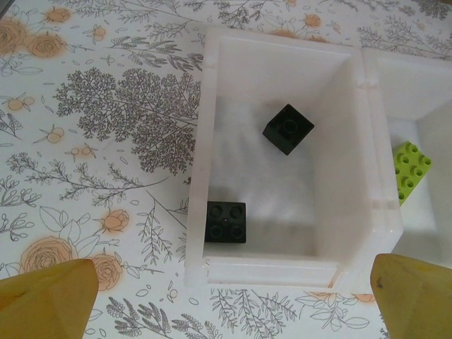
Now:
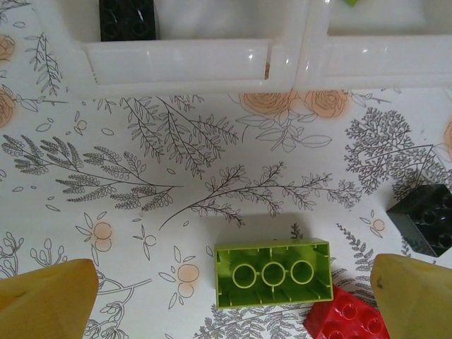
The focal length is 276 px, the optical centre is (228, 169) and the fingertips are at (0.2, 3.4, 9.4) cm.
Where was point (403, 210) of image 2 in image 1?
out of view
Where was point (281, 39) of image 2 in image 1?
[348, 268]
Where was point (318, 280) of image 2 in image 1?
out of view
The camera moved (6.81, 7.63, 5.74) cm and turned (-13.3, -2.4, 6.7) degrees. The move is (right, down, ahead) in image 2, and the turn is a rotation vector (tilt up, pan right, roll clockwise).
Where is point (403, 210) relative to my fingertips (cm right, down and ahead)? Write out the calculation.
Match in image 1: out of view, so can't triangulate
Estimated depth: about 16.7 cm
Right of the camera = (x - centre x) * depth / focal length = (403 - 228) * 16.7 / 276 = 10.6 cm
Down from the camera = (y - centre y) * depth / focal length = (210 - 169) * 16.7 / 276 = 2.5 cm
From the fingertips = (right, down, depth) - fingertips = (10.6, 2.5, 16.7) - (0.2, 3.4, 9.4) = (10.4, -0.9, 7.3) cm
Between the fingers? no
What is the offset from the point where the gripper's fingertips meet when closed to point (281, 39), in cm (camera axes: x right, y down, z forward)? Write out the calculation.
Match in image 1: (348, 268)
Lens distortion: small
With the camera's turn undone = (348, 268) rotated by (13.3, 2.4, -6.7) degrees = (363, 187)
Parallax in y = 187 - 39 = 148 px
Pixels from centre = 187 - 169 = 18 px
Depth = (focal length * move down - pixels from centre * move ahead) / parallax = (276 * 7.63 - 18 * 5.74) / 148 = (2105.88 - 103.32) / 148 = 2002.56 / 148 = 13.5 cm
Right of the camera = (x - centre x) * depth / focal length = (281 - 228) * 13.5 / 276 = 2.6 cm
Down from the camera = (y - centre y) * depth / focal length = (39 - 169) * 13.5 / 276 = -6.4 cm
From the fingertips = (right, down, depth) - fingertips = (2.6, -6.4, 13.5) - (0.2, 3.4, 9.4) = (2.4, -9.8, 4.1) cm
Between the fingers? no
